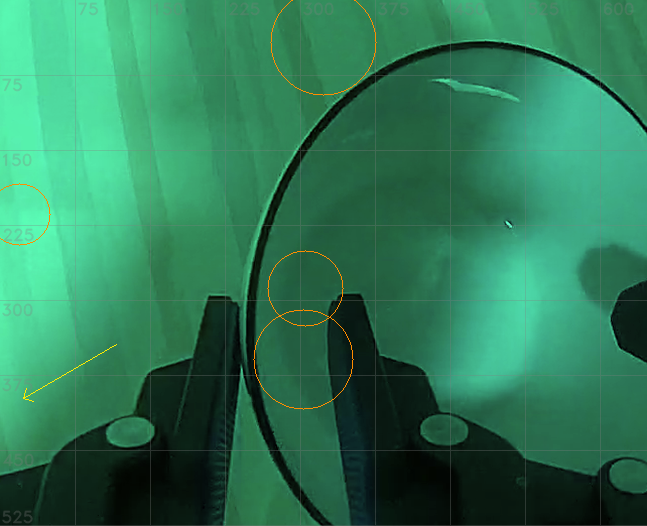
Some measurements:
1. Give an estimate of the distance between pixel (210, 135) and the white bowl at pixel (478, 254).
approximately 14.9 centimetres
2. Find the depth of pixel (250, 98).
approximately 27.7 centimetres
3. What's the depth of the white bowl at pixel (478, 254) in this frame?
approximately 17.0 centimetres
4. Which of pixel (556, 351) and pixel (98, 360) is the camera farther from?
pixel (98, 360)
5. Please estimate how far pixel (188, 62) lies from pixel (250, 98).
approximately 3.3 centimetres
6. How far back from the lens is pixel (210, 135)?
approximately 27.1 centimetres
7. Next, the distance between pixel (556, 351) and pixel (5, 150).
approximately 23.5 centimetres
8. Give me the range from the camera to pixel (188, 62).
approximately 27.1 centimetres
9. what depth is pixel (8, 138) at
approximately 24.8 centimetres
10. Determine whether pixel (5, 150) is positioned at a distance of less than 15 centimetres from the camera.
nope
